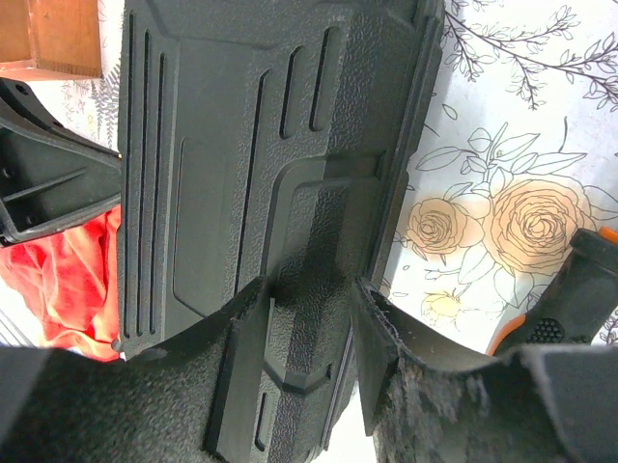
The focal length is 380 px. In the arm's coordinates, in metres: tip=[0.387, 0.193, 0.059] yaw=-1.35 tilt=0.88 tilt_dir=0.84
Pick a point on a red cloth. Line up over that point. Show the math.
Red cloth: at (63, 272)
Going straight down, the gripper lands at: (310, 282)
Offset right in the image ≈ -0.274 m
Offset up in the image ≈ -0.047 m (measured parallel to the ground, though from here the point appears above the landing spot)
Image right, in the arm's axes = (cos(yaw), sin(yaw)) = (cos(-1.35), sin(-1.35)) = (0.219, -0.976)
Image up, in the arm's axes = (-sin(yaw), cos(yaw)) = (0.976, 0.219)
Move = offset right × image right + offset up × image up = -0.274 × (0.219, -0.976) + (-0.047) × (0.976, 0.219) = (-0.106, 0.257) m
Target = tip + move = (0.387, 0.193) + (-0.106, 0.257) = (0.281, 0.450) m
Distance to move = √((-0.106)² + 0.257²) = 0.278 m
Lined up before the move (within 0.02 m)? 0.278 ≥ 0.02, so no
